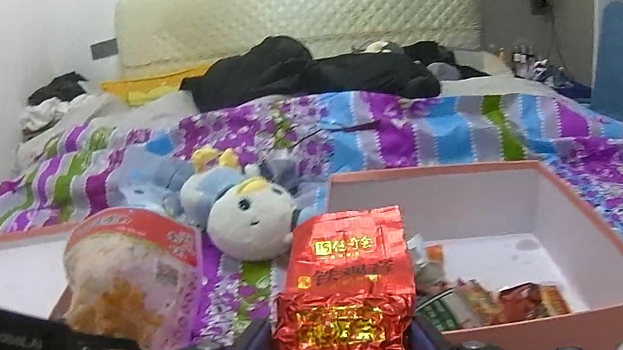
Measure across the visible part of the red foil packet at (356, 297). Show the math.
Real size ≈ 4.5 cm
Opposite edges: (279, 296), (414, 299)
Apparent size = √((414 - 279)² + (299 - 296)²) = 135 px
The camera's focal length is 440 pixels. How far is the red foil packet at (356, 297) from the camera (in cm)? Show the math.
Depth = focal length × real size / apparent size = 440 × 4.5 / 135 = 14.7 cm
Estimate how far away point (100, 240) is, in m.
0.230
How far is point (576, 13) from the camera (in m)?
1.719
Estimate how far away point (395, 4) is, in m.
1.917
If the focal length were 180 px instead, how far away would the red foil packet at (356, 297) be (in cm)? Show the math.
Depth = focal length × real size / apparent size = 180 × 4.5 / 135 = 6.0 cm
